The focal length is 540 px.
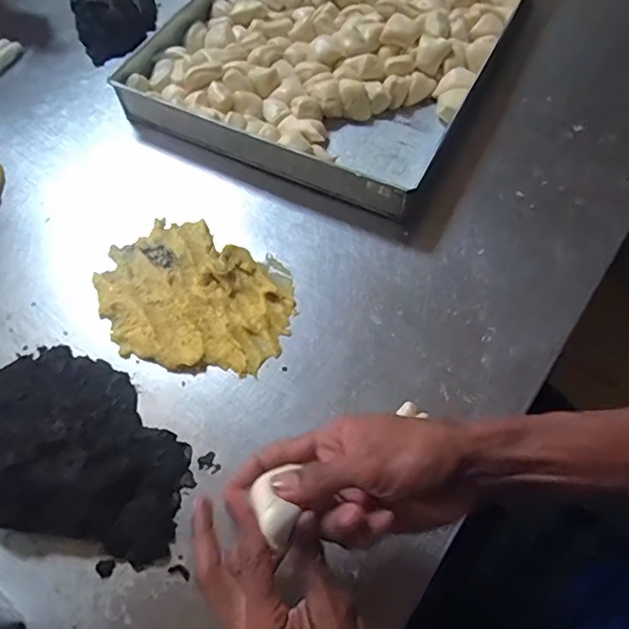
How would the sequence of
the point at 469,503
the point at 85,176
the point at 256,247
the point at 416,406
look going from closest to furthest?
the point at 469,503, the point at 416,406, the point at 256,247, the point at 85,176

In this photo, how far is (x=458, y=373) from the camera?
0.525 m

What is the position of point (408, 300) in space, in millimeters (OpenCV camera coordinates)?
(98, -16, 566)

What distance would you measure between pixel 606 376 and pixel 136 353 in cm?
151.8

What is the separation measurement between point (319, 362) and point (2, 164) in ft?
1.560

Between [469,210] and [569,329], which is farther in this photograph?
[469,210]

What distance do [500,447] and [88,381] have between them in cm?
37.3

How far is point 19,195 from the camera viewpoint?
645 millimetres

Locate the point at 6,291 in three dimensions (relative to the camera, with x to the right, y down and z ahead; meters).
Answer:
(-0.330, -0.026, 0.579)

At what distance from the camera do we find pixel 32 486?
432mm

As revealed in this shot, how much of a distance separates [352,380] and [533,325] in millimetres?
196

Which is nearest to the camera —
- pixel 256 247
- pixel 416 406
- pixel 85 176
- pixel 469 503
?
pixel 469 503

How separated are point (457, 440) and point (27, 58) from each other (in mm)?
808

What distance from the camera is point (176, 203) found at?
63.4cm

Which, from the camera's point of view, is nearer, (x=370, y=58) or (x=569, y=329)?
(x=569, y=329)

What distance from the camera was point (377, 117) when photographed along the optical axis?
2.287 ft

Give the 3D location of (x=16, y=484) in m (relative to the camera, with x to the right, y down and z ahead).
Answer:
(-0.234, 0.132, 0.432)

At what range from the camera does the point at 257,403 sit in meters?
0.512

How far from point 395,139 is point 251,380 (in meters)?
0.362

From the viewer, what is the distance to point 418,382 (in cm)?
52.1

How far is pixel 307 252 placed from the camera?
1.962ft

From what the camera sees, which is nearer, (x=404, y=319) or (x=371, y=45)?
(x=404, y=319)

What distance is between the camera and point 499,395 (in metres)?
0.512
